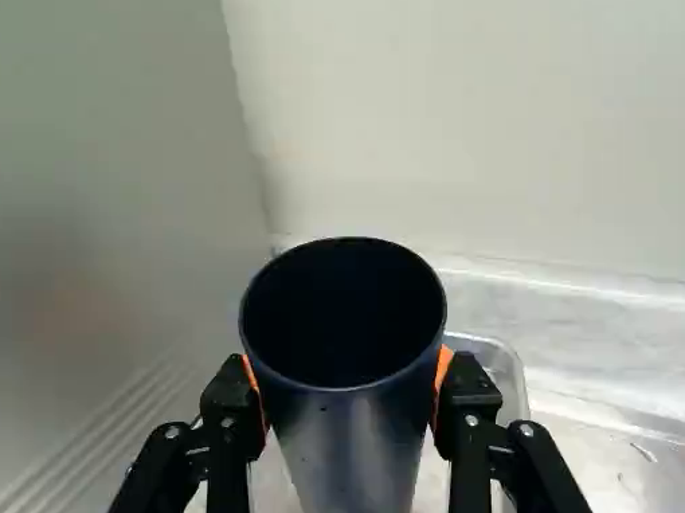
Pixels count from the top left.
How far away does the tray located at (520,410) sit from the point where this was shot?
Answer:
about 23.0cm
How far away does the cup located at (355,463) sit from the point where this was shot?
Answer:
about 10.3cm
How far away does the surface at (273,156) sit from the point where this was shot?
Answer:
about 33.4cm
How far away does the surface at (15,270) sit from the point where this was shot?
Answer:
about 13.3cm
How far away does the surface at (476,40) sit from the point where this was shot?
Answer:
about 23.2cm
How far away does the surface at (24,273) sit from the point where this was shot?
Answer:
about 13.6cm
